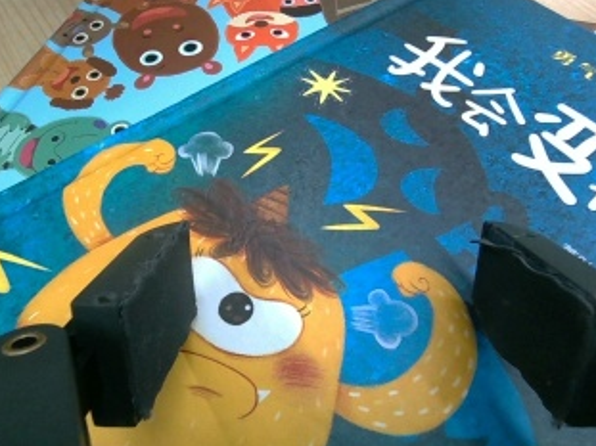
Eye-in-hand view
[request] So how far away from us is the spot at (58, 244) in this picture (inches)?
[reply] 4.5 inches
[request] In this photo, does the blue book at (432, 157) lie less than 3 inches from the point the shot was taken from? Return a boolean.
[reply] false
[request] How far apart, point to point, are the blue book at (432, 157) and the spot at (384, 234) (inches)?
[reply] 1.3 inches
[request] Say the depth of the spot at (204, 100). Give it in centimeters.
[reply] 14.2 centimeters
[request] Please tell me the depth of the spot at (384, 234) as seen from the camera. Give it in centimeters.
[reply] 11.4 centimeters
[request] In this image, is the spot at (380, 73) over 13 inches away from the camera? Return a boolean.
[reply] false
